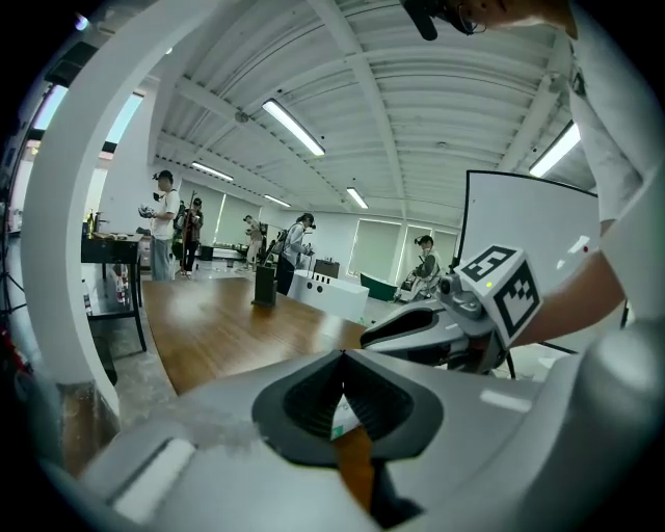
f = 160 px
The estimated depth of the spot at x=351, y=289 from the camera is 235.2 cm.
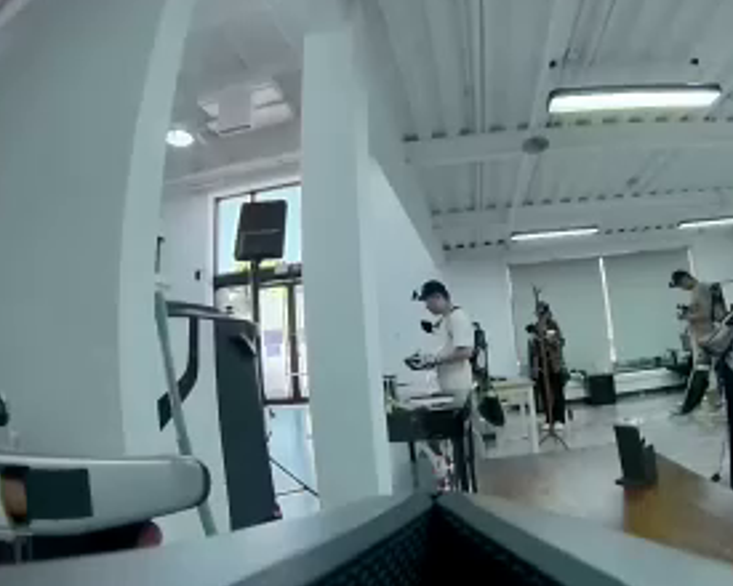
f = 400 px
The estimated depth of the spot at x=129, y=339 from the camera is 74.2 cm.
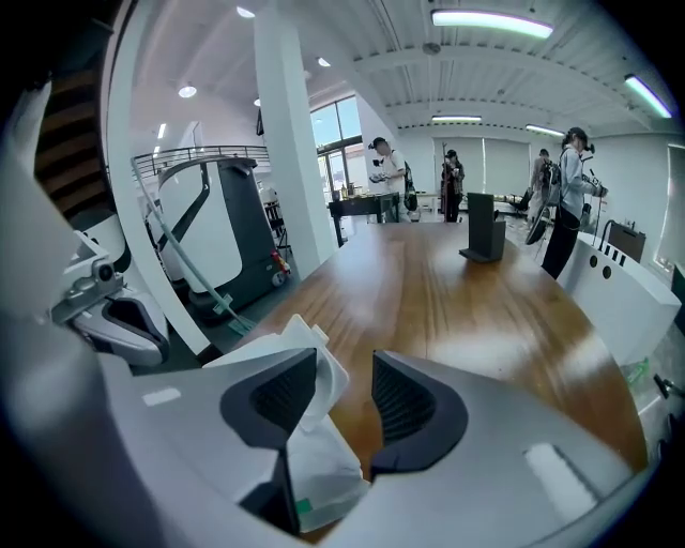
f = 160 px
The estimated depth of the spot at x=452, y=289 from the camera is 26.7 cm.
